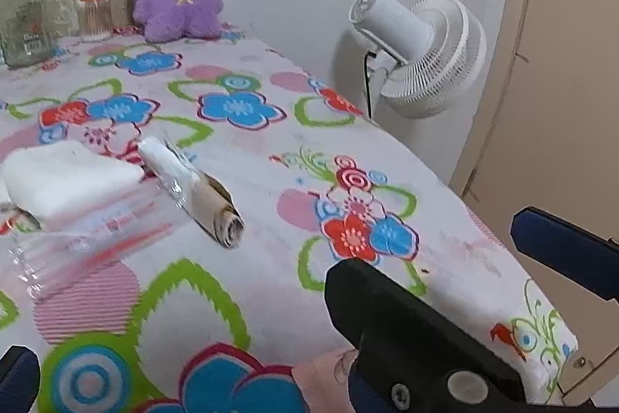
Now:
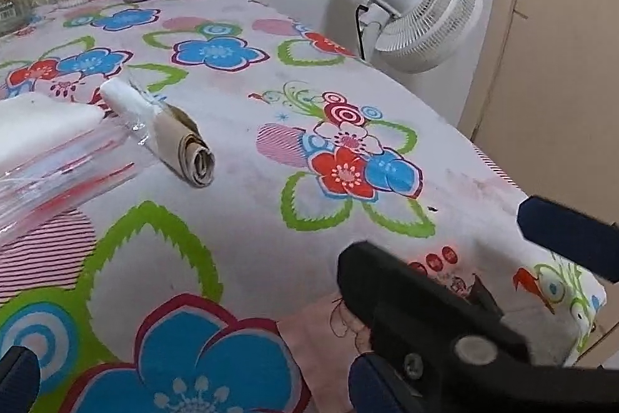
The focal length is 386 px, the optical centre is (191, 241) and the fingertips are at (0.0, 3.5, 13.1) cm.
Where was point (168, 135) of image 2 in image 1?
[205, 203]
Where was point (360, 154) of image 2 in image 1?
[366, 219]
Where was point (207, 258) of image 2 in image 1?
[237, 313]
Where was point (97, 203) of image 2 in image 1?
[139, 257]
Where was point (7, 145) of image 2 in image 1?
[56, 200]
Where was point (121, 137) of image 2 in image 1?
[159, 197]
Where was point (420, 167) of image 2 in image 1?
[417, 231]
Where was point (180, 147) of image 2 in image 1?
[216, 215]
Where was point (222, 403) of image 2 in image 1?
out of view
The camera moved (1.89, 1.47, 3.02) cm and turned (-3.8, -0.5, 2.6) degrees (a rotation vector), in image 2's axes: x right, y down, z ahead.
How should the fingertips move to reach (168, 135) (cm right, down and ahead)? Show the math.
Same point in image 1: (205, 203)
Lens distortion: too large to triangulate
Depth ≈ 17.7 cm
Right of the camera = (x - centre x) · depth / focal length = (168 - 191) · 17.7 / 386 = -1.1 cm
Down from the camera = (y - centre y) · depth / focal length = (135 - 241) · 17.7 / 386 = -4.9 cm
Offset = (right, down, depth) - fingertips = (-1.1, -4.9, 17.7) - (0.0, 3.5, 13.1) = (-1.1, -8.4, 4.6) cm
Between the fingers? no
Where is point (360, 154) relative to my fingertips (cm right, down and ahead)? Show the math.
Same point in image 1: (366, 219)
Lens distortion: too large to triangulate
Depth ≈ 18.9 cm
Right of the camera ≈ 9.1 cm
Down from the camera ≈ -4.7 cm
Offset = (right, down, depth) - fingertips = (9.1, -4.7, 18.9) - (0.0, 3.5, 13.1) = (9.1, -8.2, 5.8) cm
Between the fingers? no
